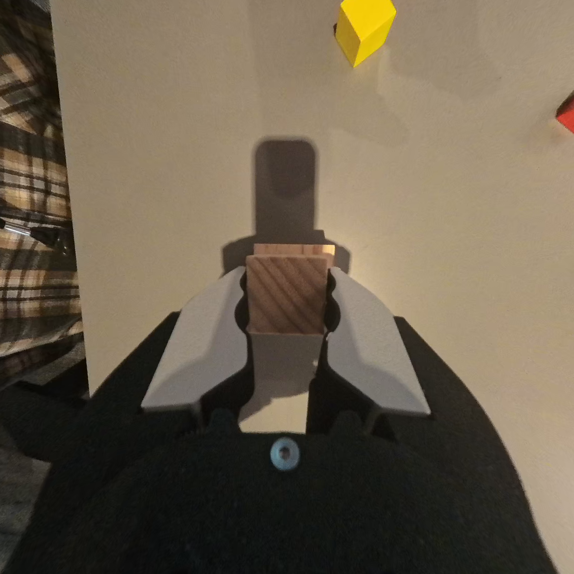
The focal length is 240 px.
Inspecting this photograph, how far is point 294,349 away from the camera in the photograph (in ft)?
0.70

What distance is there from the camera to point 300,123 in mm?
184

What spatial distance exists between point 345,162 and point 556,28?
0.525 ft

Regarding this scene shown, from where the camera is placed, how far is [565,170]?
17.7 cm

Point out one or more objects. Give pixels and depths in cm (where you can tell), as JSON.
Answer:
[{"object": "plain wooden cube", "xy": [285, 298], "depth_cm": 11.7}, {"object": "red cube", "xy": [566, 119], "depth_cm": 16.7}, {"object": "larger wooden cube", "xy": [293, 249]}, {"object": "yellow cube", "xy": [365, 31], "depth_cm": 14.9}]

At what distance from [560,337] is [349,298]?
222mm

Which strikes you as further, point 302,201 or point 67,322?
point 67,322

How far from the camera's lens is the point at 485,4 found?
16.4 centimetres

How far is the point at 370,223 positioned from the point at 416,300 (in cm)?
7.5

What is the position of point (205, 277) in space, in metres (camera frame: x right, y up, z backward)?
(-0.071, 0.008, -0.209)

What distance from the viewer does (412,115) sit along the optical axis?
0.18m

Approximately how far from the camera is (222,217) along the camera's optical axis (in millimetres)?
200

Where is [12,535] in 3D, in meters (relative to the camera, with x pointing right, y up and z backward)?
(-1.532, -1.386, -1.342)

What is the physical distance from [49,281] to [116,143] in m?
0.17

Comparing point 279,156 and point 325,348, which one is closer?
point 325,348

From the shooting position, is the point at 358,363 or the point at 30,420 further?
the point at 30,420

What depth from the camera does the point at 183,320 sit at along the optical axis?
0.09 meters

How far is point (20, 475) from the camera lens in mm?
1269
